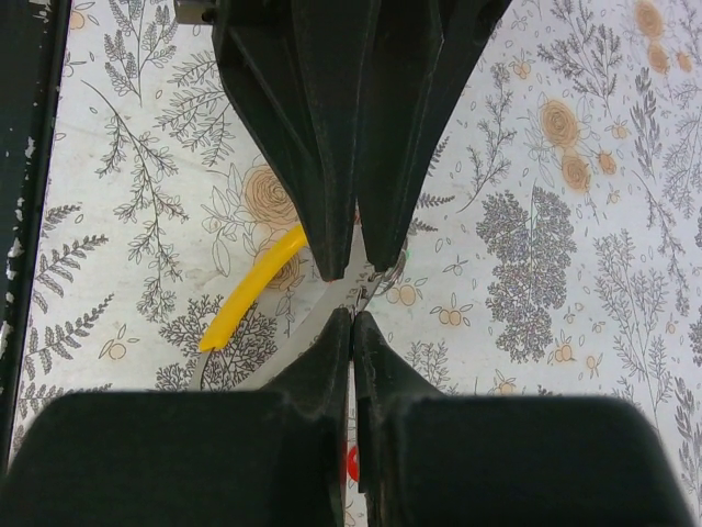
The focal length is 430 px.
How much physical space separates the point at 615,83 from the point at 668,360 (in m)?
0.238

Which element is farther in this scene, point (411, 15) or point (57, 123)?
point (57, 123)

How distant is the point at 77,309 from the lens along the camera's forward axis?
0.664 feet

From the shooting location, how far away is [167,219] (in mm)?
223

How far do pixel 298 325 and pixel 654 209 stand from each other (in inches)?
12.85

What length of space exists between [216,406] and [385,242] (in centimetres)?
10.9

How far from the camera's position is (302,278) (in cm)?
24.4

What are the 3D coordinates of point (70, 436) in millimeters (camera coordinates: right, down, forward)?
(-22, 13, 32)

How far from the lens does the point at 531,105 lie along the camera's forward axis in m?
0.330

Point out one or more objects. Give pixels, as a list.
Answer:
- keyring (361, 291)

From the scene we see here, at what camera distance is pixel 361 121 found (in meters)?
0.110

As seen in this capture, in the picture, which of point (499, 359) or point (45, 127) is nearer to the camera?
point (45, 127)

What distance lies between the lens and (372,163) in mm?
136

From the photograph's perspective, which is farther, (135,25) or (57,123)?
(135,25)

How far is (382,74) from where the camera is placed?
0.122 m

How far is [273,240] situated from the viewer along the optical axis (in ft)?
0.791

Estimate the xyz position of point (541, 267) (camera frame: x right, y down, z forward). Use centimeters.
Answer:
(13.4, -0.1, 30.8)
